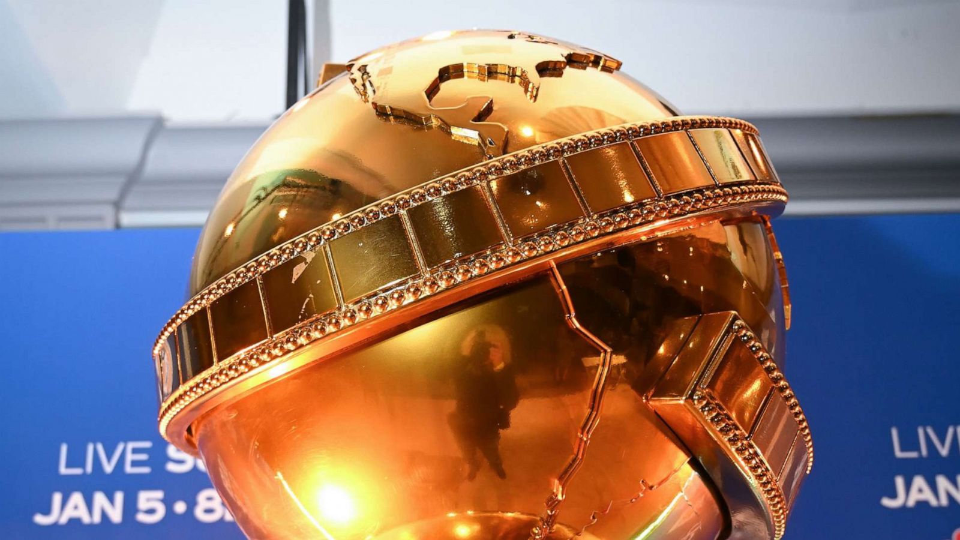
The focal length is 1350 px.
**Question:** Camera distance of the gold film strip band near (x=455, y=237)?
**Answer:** 5.9 ft

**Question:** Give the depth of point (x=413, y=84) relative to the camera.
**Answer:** 6.5 ft

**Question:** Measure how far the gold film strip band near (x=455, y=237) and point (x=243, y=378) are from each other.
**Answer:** 1.2 ft

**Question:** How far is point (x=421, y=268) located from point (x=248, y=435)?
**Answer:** 1.3 ft

